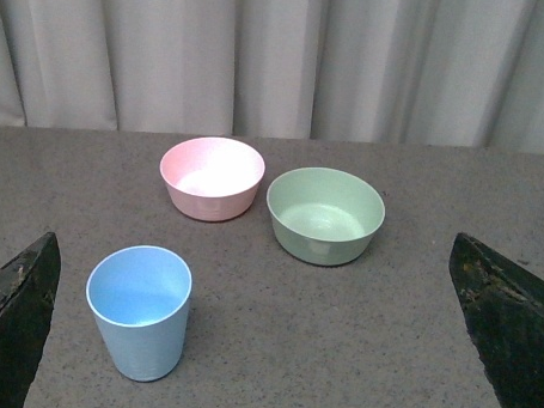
What is the two-direction offset between the gripper axis and the cup @ (x=140, y=287) in inches?
Answer:
left 2.5; down 9.4
How far away does the cup @ (x=140, y=287) sit from the point where this was shot in inches? Leave out the unit.
Answer:
15.7
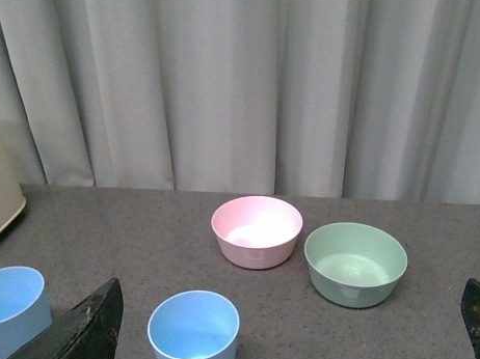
What is the two-direction offset between the gripper axis and the cup @ (x=194, y=326) in inches?
Answer:
left 2.4; down 9.3
How far away does the cup @ (x=194, y=326) sit from the point where this was shot in inches? Leave out the unit.
Answer:
15.6
